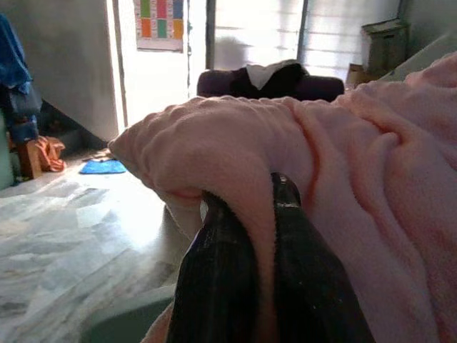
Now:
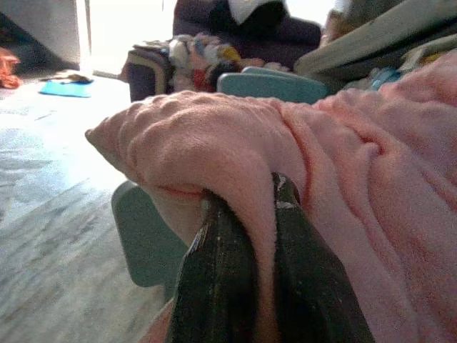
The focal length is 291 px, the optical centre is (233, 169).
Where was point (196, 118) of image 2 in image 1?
moved
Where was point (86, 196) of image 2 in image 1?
[110, 278]
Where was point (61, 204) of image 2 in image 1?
[84, 289]
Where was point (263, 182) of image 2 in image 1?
moved
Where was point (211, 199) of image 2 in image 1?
on the gripper
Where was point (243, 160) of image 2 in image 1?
moved
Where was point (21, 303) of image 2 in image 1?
out of view
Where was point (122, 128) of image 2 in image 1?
moved
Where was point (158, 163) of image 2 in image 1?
moved
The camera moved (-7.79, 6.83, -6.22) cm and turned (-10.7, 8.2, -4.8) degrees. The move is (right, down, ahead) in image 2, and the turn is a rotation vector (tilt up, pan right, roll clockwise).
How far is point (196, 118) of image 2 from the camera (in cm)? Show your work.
Match in image 1: it moved, so can't triangulate
Depth ~ 9.3 cm
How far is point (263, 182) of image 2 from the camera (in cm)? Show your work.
Match in image 1: it moved, so can't triangulate
Depth ~ 7.3 cm
